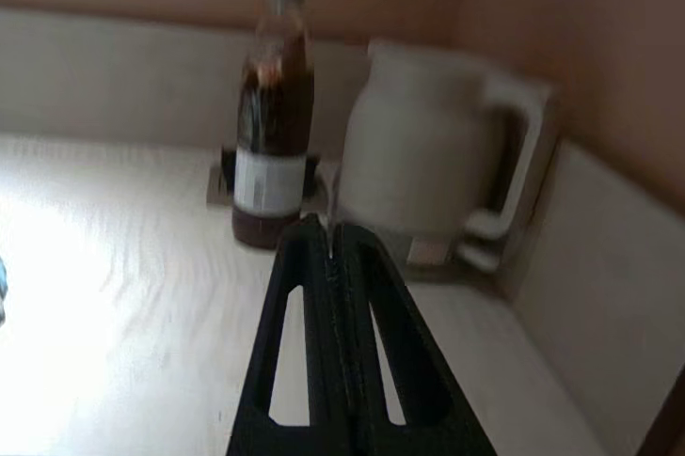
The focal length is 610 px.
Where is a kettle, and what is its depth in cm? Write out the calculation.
Location: (423, 151)
Opposite edges: (413, 269), (472, 57)
Size in the image = √((472 − 413)² + (269 − 57)²) = 220 px
Physical size ≈ 17.8 cm
Distance = focal length × physical size ÷ size in the image = 610 × 17.8 ÷ 220 = 49.4 cm
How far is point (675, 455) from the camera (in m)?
0.349
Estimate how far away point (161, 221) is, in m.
0.595
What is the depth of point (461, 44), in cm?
72.1
